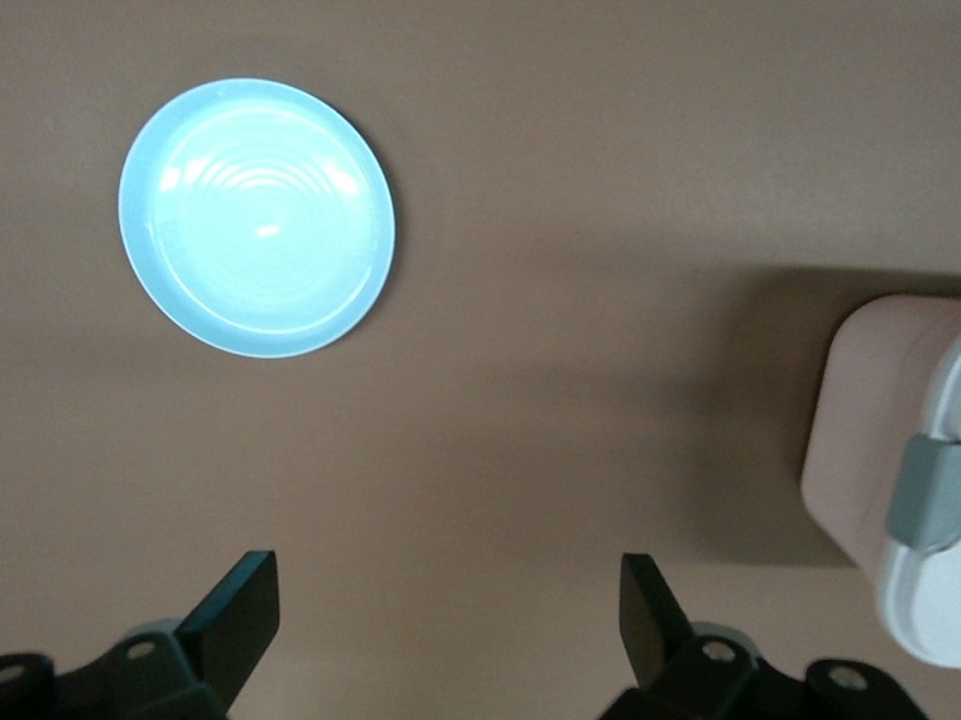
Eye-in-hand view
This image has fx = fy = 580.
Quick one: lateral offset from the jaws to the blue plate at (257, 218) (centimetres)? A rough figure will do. Left: 15cm
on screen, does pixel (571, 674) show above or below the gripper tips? Below
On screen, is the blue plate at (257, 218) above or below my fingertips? Above
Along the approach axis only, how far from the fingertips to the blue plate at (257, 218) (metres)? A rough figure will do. 0.25m
